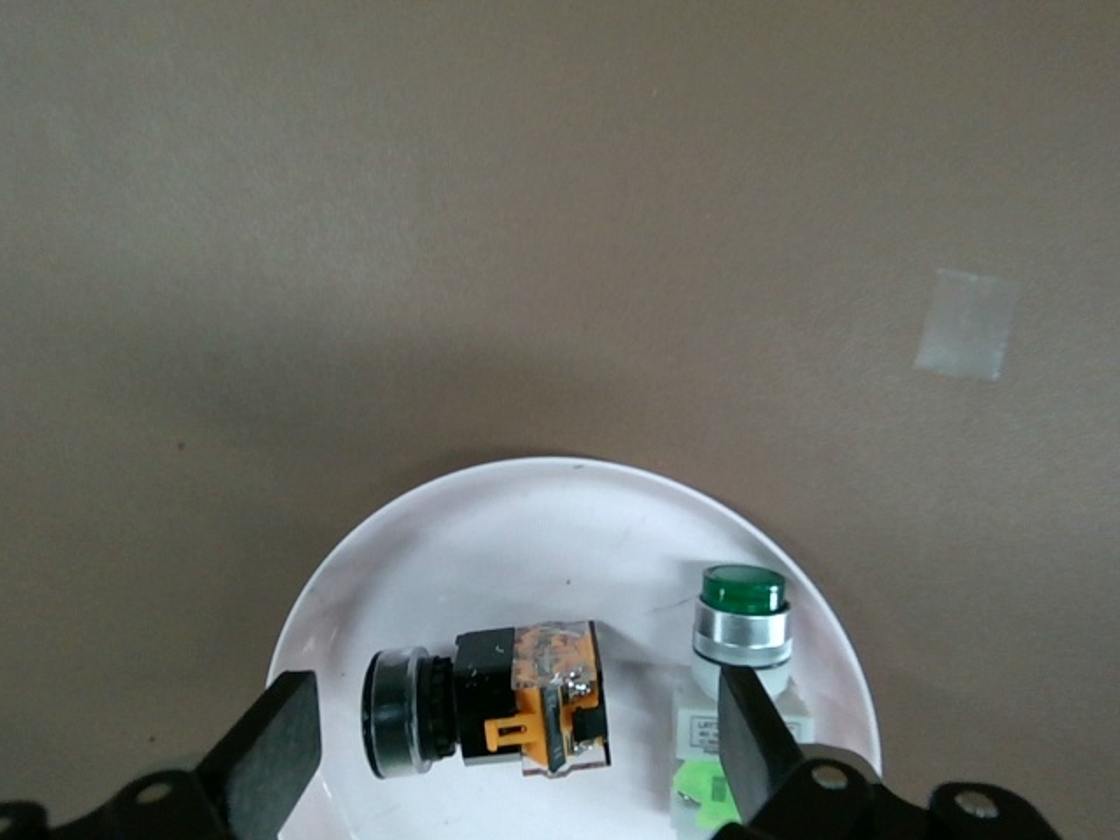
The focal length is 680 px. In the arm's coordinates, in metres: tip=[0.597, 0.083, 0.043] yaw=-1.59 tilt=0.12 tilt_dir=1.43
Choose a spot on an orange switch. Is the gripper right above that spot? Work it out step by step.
Orange switch: at (525, 697)
Where the gripper would land: (550, 616)
Error right in the image ≈ -0.004 m
Error up in the image ≈ -0.013 m
Image right, in the arm's axes = (cos(yaw), sin(yaw)) = (cos(-1.59), sin(-1.59)) = (-0.019, -1.000)
Image up, in the arm's axes = (-sin(yaw), cos(yaw)) = (1.000, -0.019)
Move = error right × image right + error up × image up = -0.004 × (-0.019, -1.000) + (-0.013) × (1.000, -0.019) = (-0.013, 0.004) m
New position = tip + move = (0.597, 0.083) + (-0.013, 0.004) = (0.584, 0.087) m
Length of the move = √((-0.013)² + 0.004²) = 0.014 m
Lined up (within 0.02 m)? 0.014 < 0.02, so yes
